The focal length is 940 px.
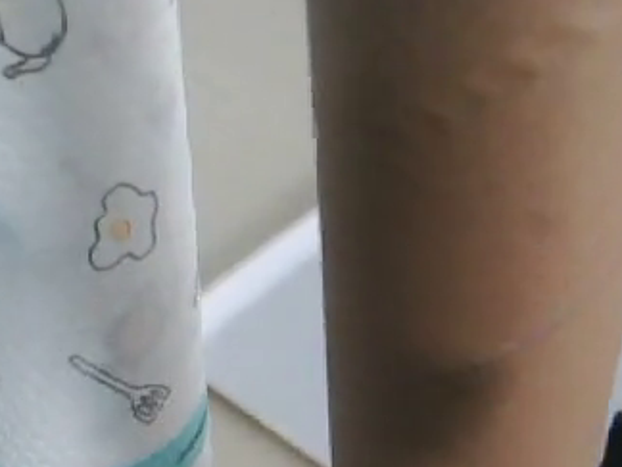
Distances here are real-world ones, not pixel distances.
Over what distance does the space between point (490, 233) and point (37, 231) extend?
12.8 centimetres

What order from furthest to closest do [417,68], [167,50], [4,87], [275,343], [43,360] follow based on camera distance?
[275,343], [43,360], [167,50], [4,87], [417,68]

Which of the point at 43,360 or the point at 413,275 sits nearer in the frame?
the point at 413,275

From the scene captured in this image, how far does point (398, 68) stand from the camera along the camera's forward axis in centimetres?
11.4

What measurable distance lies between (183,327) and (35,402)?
1.76 inches

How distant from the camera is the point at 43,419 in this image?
258 mm

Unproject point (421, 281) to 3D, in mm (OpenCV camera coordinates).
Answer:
(15, 7, 130)

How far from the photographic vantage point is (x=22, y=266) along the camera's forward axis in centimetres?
22.2

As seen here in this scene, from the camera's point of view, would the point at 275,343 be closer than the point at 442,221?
No

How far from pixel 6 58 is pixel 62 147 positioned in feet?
0.082

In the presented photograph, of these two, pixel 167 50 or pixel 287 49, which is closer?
pixel 167 50

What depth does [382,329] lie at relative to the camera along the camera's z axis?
0.140 metres

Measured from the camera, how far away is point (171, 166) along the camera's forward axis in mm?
236

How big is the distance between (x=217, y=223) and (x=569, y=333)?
0.382 m

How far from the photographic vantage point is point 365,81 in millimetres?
118

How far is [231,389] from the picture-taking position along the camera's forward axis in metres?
0.415

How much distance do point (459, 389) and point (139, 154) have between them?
112 mm

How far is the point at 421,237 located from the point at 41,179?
0.369 feet

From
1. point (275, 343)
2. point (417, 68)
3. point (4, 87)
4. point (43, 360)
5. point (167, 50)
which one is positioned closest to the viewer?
point (417, 68)

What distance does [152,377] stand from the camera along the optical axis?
265 millimetres

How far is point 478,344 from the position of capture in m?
0.134

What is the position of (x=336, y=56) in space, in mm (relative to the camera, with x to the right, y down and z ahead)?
(3, -22, 120)

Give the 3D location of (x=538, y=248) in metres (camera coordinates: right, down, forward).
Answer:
(0.030, 0.002, 0.125)
